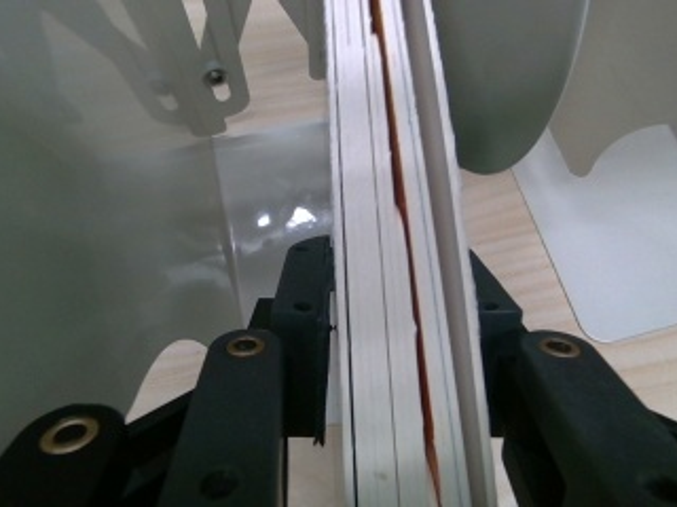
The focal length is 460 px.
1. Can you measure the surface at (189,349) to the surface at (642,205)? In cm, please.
21.1 centimeters.
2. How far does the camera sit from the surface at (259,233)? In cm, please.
20.2 centimeters.
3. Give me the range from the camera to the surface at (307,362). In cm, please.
7.8 centimeters.
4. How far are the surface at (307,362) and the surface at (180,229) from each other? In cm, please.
14.1 centimeters.
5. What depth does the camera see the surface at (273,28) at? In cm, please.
24.3 centimeters.
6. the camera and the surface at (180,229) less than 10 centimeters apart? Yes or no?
No.
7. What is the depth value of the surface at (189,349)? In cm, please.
18.6 centimeters.
